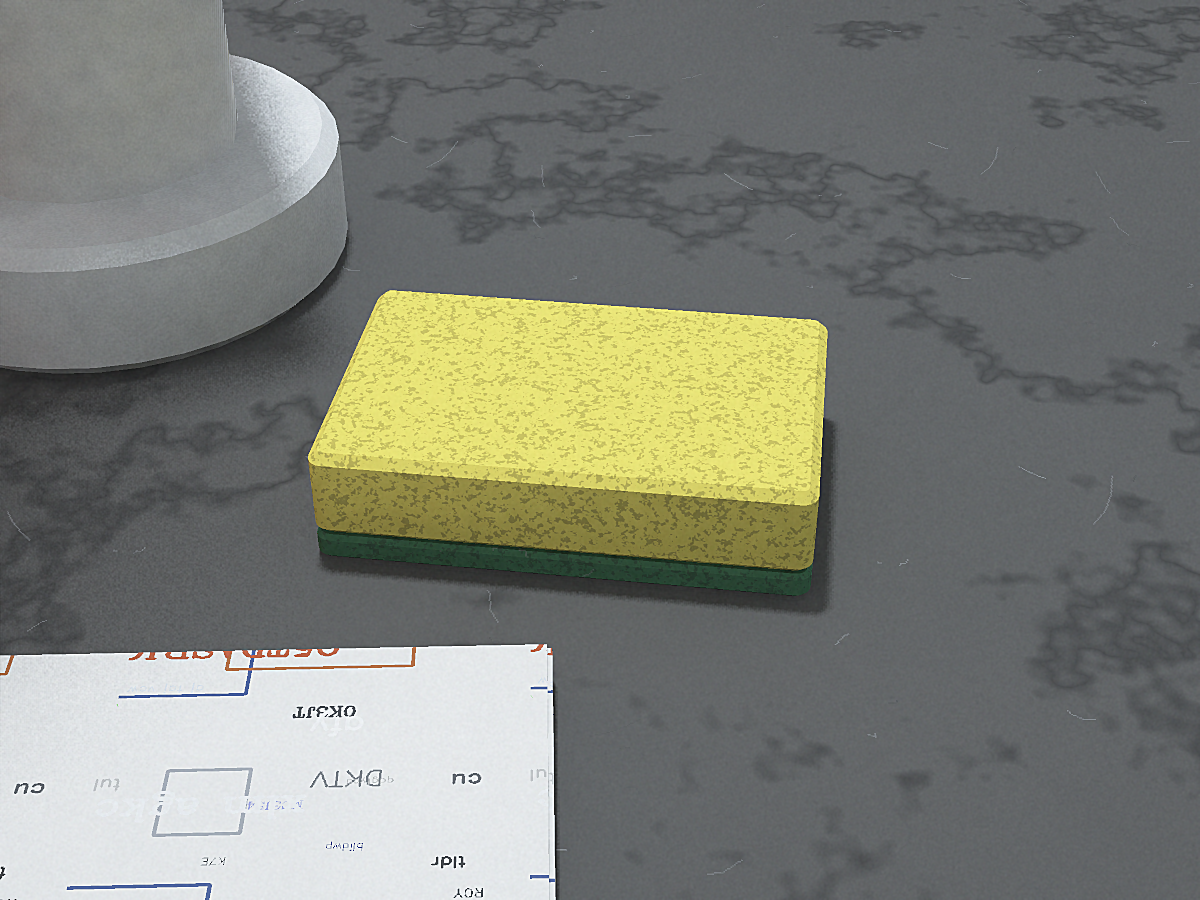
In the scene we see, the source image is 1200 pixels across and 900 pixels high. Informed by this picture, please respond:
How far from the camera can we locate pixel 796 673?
1.121 feet

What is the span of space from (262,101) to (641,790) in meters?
0.238

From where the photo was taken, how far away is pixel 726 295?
0.455 meters

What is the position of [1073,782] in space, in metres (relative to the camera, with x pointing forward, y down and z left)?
(0.319, 0.061, -0.087)

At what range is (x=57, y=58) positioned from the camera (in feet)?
1.315

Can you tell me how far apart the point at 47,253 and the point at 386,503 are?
0.368 feet

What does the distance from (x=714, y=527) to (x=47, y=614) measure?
137 millimetres

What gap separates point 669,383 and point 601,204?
0.133 meters

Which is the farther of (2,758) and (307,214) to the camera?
(307,214)

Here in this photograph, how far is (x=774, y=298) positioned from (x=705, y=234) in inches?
1.47

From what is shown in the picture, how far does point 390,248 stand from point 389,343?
0.305 feet

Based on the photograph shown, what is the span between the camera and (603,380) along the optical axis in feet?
1.235

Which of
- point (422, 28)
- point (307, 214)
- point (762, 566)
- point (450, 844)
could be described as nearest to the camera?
point (450, 844)

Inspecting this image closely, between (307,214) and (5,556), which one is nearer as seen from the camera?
(5,556)

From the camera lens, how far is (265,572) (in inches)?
14.42

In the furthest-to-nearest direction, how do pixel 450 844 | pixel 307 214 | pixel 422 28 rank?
pixel 422 28
pixel 307 214
pixel 450 844

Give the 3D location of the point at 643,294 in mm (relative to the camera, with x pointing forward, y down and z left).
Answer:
(456, -41, -11)

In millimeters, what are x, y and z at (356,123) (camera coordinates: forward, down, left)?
(537, -101, 75)

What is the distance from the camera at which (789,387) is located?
0.374 m

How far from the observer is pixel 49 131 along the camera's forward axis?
16.20 inches

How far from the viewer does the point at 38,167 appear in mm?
418

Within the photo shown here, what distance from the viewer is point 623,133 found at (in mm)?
531
